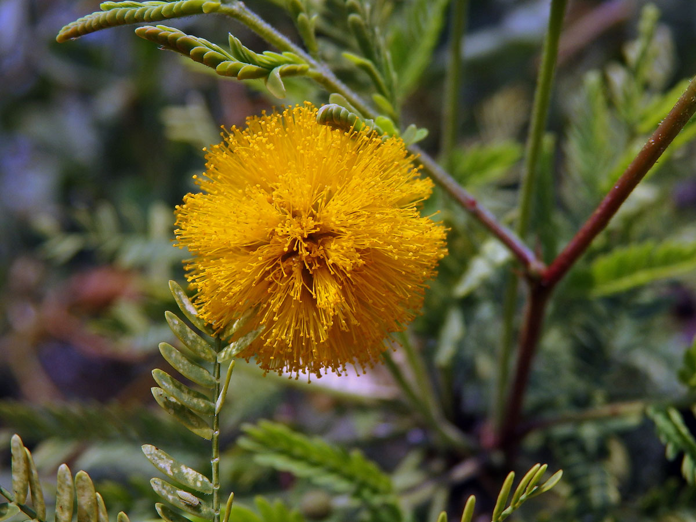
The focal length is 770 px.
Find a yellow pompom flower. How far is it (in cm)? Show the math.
Location: (310, 240)
Opposite edges: (226, 136), (387, 334)
Apparent span = sqrt((387 - 226)**2 + (334 - 136)**2) = 255 px
Real span ~ 2.7 cm
Depth = focal length * real span / apparent span = 770 * 2.7 / 255 = 8.2 cm
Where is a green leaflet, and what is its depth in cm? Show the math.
Location: (229, 58)
Opposite edges: (135, 31), (305, 73)
Apparent span = sqrt((305 - 135)**2 + (73 - 31)**2) = 175 px
Real span ~ 1.7 cm
Depth = focal length * real span / apparent span = 770 * 1.7 / 175 = 7.5 cm
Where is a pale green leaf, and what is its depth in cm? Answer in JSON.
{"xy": [177, 470], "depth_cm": 7.6}
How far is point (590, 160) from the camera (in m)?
0.12
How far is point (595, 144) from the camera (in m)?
0.12
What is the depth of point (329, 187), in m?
0.08
